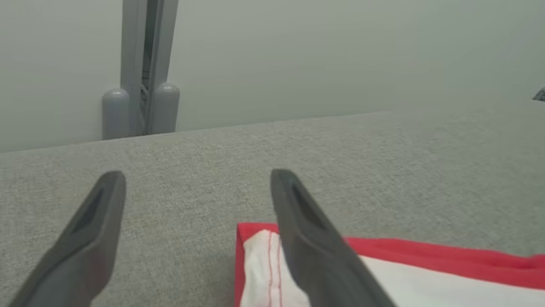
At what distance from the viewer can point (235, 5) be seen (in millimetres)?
498

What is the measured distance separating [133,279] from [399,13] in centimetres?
63.2

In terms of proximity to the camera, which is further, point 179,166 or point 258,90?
point 258,90

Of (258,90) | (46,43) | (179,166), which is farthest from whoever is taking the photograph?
(258,90)

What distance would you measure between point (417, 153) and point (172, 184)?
21.9cm

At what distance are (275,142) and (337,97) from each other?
462 millimetres

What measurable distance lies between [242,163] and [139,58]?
0.31m

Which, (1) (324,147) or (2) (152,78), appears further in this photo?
(2) (152,78)

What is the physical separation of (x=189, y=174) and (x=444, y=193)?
0.19 metres

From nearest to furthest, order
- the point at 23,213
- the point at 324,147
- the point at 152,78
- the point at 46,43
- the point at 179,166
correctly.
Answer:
the point at 23,213, the point at 179,166, the point at 324,147, the point at 46,43, the point at 152,78

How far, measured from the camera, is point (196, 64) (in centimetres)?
53.3

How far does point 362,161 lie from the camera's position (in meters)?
0.30

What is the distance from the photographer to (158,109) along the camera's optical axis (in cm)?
54.1

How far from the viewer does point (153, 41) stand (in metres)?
0.47

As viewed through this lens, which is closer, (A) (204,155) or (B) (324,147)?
(A) (204,155)

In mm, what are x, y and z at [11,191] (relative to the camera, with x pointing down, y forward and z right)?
(21, 180, -144)

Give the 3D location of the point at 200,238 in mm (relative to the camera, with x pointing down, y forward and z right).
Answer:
(45, 190, -38)

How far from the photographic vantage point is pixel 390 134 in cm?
35.7

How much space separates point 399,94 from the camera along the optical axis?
80.3 centimetres

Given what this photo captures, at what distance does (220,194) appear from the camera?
0.733 feet

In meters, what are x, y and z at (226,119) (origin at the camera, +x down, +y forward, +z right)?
(-0.059, 0.631, -0.080)

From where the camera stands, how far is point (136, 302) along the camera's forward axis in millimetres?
150

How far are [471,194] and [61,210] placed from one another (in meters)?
0.29
